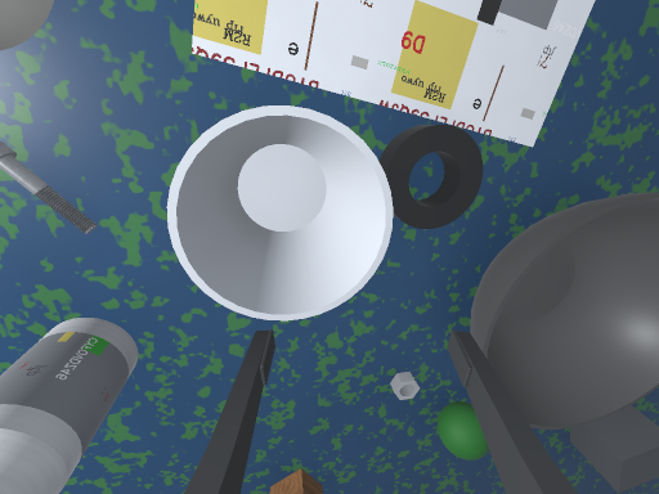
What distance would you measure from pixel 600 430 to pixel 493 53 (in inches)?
13.66

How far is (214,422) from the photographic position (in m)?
0.241

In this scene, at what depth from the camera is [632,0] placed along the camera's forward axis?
177mm

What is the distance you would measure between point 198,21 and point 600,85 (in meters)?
0.238

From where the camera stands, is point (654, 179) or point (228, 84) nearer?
point (228, 84)

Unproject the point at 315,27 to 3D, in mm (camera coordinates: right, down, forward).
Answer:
(-7, -113, 157)

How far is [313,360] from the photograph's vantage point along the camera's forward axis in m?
0.235

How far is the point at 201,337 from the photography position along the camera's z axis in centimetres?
21.2

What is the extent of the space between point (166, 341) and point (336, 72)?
0.201 metres

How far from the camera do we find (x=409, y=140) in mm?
167

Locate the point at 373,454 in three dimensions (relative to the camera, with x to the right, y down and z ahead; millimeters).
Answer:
(42, 195, 286)

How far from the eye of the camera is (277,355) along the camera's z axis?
22.8cm

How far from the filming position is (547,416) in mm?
217

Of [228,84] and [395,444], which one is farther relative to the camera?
[395,444]

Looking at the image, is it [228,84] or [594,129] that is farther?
[594,129]

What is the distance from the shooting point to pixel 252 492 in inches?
10.96

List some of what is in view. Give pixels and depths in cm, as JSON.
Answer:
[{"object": "ball", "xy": [461, 431], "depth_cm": 24.3}, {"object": "bolt", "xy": [43, 189], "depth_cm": 15.6}, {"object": "block", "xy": [621, 448], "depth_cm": 27.2}, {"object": "bowl", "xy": [575, 311], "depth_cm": 24.8}, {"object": "nut", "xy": [407, 390], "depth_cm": 25.5}, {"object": "cup", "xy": [279, 212], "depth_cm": 18.5}]

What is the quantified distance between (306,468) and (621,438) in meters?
0.288
